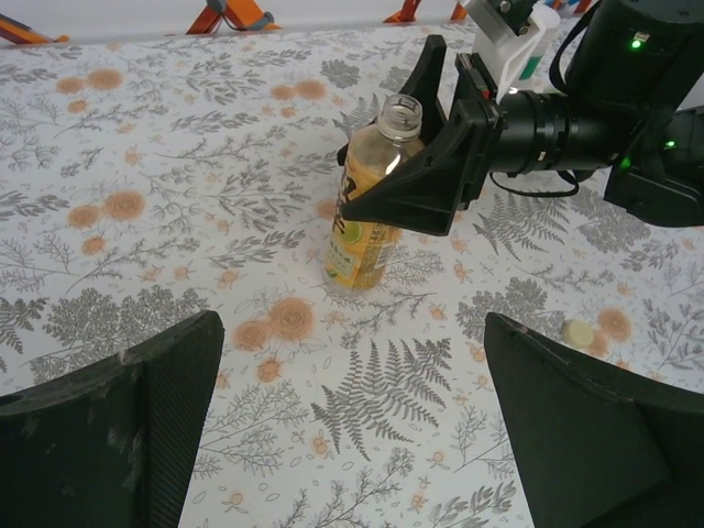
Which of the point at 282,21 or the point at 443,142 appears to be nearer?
the point at 443,142

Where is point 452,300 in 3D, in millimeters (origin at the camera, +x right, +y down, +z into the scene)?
(114, 39, 470)

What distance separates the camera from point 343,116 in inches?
22.86

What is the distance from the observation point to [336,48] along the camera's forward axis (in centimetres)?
65.0

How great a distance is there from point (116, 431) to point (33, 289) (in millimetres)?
408

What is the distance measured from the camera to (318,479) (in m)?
0.365

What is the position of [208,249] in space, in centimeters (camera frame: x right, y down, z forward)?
(-14.7, -1.7, 45.3)

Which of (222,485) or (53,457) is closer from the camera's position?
(53,457)

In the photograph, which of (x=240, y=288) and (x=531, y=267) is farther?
(x=531, y=267)

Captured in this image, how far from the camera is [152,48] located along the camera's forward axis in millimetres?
587

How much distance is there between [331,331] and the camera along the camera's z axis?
16.97 inches

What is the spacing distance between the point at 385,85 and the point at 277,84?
0.156 metres

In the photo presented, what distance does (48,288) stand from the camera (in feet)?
1.333

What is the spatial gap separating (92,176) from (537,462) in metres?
0.515

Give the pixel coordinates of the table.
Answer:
(484, 374)

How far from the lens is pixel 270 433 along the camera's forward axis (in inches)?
14.81

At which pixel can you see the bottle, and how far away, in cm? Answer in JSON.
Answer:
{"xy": [369, 237], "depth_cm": 36.3}

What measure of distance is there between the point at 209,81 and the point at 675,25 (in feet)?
1.676

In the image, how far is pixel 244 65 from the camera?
0.601 meters
